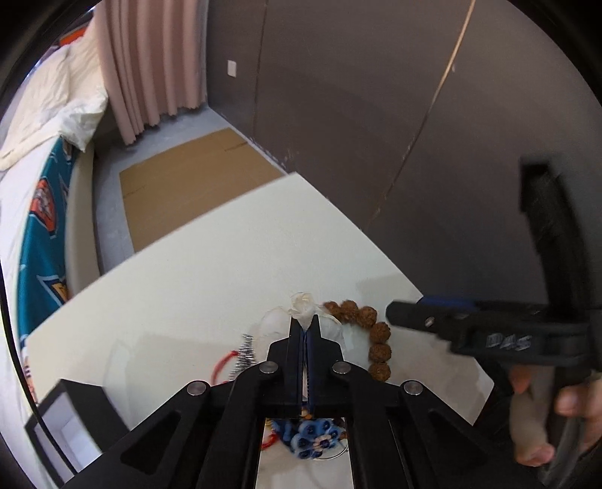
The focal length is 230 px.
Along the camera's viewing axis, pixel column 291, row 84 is 65.0 centimetres out.
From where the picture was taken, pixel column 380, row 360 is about 17.2 centimetres away.
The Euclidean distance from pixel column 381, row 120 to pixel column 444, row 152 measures 18.7 centimetres.
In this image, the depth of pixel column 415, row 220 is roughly 57.7 centimetres.
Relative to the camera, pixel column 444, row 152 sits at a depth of 41.3 centimetres.
